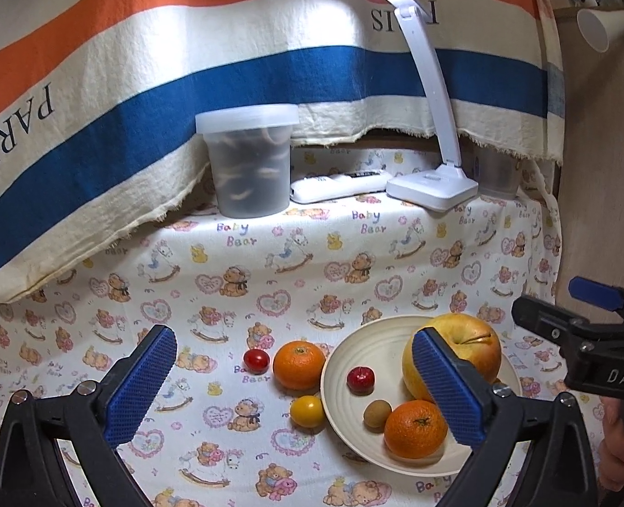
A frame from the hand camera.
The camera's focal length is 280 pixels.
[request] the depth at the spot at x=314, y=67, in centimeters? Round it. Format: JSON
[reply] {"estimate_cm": 25}
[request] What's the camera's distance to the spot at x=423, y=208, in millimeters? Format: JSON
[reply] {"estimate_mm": 295}
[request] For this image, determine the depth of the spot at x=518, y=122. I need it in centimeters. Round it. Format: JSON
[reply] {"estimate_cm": 24}
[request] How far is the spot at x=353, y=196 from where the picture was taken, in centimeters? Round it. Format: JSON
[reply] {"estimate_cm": 33}
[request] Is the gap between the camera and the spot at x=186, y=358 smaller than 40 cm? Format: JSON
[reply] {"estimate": true}
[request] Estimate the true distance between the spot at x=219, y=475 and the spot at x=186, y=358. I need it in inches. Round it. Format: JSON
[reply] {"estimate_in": 6}
